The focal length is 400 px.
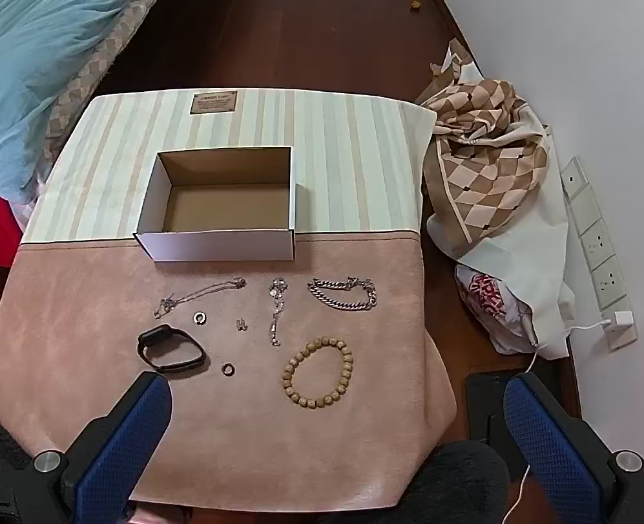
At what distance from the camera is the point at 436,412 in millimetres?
444

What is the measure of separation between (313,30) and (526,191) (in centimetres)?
115.2

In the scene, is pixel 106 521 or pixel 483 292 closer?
pixel 106 521

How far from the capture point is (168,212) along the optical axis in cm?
49.8

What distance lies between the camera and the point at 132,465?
0.273ft

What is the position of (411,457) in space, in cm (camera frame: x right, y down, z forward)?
(9.2, 20.5, 37.7)

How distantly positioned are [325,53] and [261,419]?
1374 mm

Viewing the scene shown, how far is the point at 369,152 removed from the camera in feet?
1.836

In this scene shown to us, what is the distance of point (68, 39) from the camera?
22.13 inches

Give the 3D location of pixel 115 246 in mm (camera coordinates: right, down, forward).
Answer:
(-272, -21, 477)

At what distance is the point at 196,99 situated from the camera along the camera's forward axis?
60.2cm

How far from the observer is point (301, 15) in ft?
4.948

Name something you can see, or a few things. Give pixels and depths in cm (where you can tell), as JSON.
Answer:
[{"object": "open cardboard box", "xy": [221, 246], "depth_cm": 44.0}, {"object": "wooden bead bracelet", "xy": [318, 373]}, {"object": "thin necklace", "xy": [237, 284]}, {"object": "worktop", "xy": [95, 339], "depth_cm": 41.9}, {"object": "silver chain bracelet", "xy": [344, 294]}, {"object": "black band", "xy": [171, 349]}]

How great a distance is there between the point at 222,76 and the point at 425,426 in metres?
1.324

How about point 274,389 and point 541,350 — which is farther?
point 541,350

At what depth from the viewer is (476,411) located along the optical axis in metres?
0.801

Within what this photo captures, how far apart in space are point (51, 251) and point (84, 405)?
22.5cm

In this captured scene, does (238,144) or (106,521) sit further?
(238,144)
